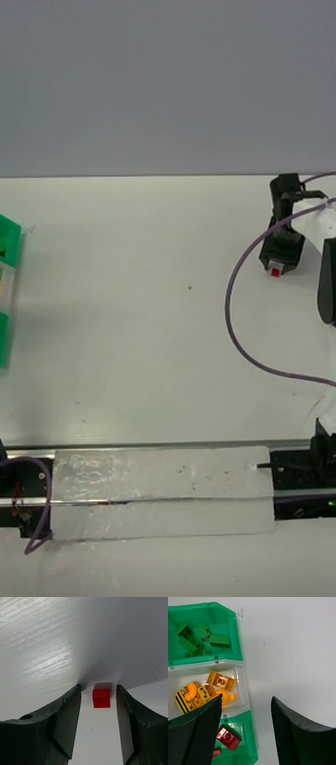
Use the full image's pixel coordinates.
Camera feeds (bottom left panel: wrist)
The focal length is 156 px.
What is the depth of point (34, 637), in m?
0.12
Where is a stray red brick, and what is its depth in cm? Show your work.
Pixel: (101, 697)
Endpoints: (101, 688), (101, 708)
Apparent size = 708 − 688 = 20 px
True size ≈ 1.9 cm
Depth = focal length × true size / apparent size = 156 × 1.9 / 20 = 14.8 cm
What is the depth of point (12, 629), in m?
0.12
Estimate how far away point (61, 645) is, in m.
0.12
